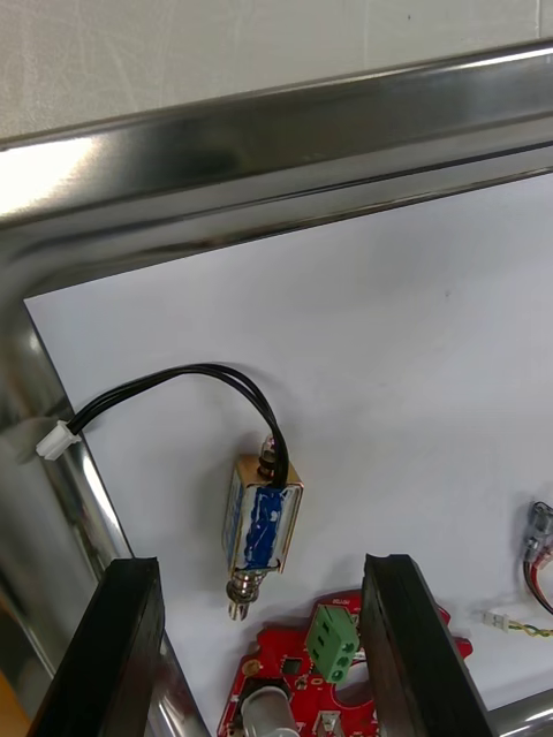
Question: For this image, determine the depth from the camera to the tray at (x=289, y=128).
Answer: 7.1 cm.

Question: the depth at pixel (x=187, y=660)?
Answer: 14.6 cm.

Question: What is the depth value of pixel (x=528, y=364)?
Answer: 13.2 cm.

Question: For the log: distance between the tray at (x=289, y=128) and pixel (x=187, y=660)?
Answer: 15.7 cm.

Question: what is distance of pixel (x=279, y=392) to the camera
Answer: 12.0 cm.

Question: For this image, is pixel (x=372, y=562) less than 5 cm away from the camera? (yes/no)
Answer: No.

